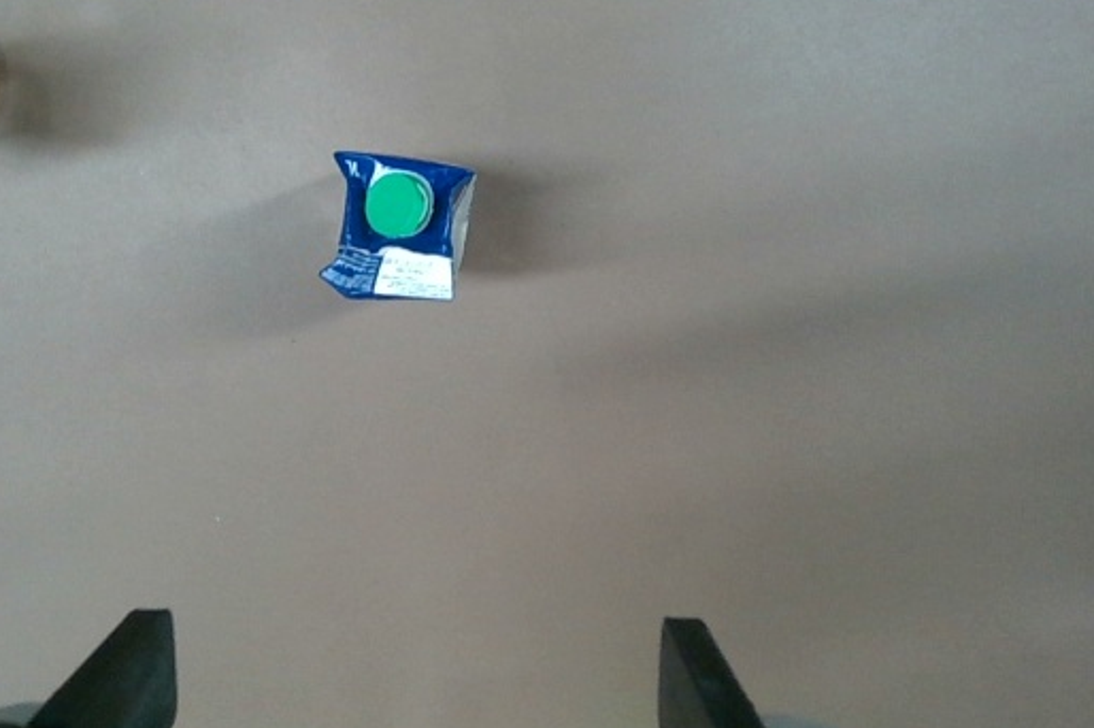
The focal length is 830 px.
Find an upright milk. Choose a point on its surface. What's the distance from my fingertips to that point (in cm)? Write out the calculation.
Where the fingertips would meet: pixel (418, 663), depth: about 16.4 cm
Upright milk: pixel (396, 228), depth: about 39.7 cm
Ahead = object depth - fingertip depth = 39.7 - 16.4 = 23.3 cm
Right of the fingertips: about -2.5 cm
Down from the fingertips: about -12.1 cm
Distance = sqrt(ahead^2 + right^2 + down^2) = sqrt(23.3^2 + (-2.5)^2 + (-12.1)^2) = 26.4 cm
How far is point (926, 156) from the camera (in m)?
0.595
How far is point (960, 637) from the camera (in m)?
0.671
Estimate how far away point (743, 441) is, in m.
0.635
